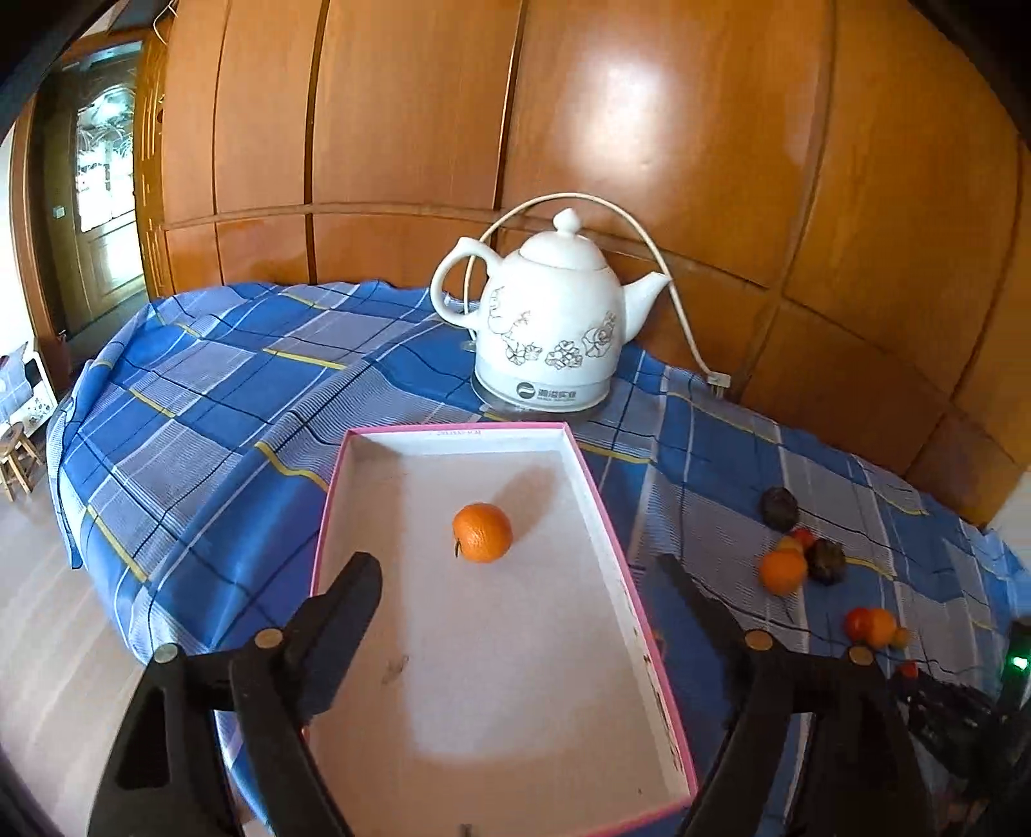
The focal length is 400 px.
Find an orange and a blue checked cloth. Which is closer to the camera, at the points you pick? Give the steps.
Orange: pixel (481, 527), depth ≈ 24.0 cm
Blue checked cloth: pixel (191, 449), depth ≈ 30.5 cm
Comparison: 24.0 < 30.5
Answer: orange
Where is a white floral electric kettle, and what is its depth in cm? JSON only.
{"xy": [553, 320], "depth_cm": 32.7}
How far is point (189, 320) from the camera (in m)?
0.488
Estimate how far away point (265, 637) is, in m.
0.067
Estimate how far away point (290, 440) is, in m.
0.311
